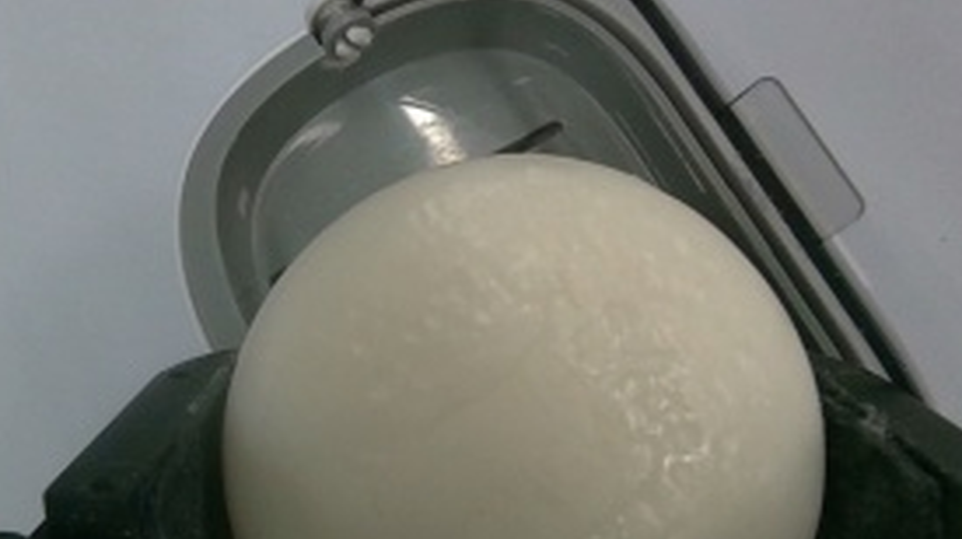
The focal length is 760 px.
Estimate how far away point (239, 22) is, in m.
0.183
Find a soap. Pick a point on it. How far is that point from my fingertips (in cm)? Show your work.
Where the fingertips would meet: at (506, 404), depth: about 11.2 cm
Soap: at (522, 449), depth: about 7.2 cm
Ahead = object depth - fingertip depth = 7.2 - 11.2 = -4.0 cm
Right of the fingertips: about -0.2 cm
Down from the fingertips: about 0.2 cm
Distance = sqrt(ahead^2 + right^2 + down^2) = sqrt((-4.0)^2 + (-0.2)^2 + 0.2^2) = 4.0 cm
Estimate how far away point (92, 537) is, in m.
0.065
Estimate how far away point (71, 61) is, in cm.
18.6
